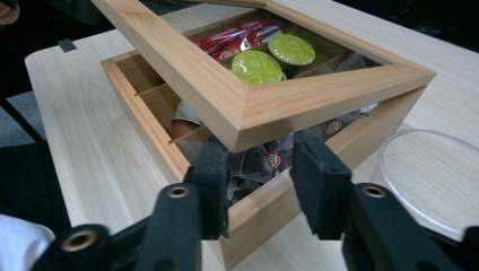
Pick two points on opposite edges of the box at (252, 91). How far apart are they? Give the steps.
Physical size ≈ 27.7 cm
Opposite edges: (116, 91), (421, 93)
Size in pixels = sqrt((421 - 116)^2 + (93 - 91)^2) = 305 px
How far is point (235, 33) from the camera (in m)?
0.281
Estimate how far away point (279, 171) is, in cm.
18.7
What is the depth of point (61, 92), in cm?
34.2
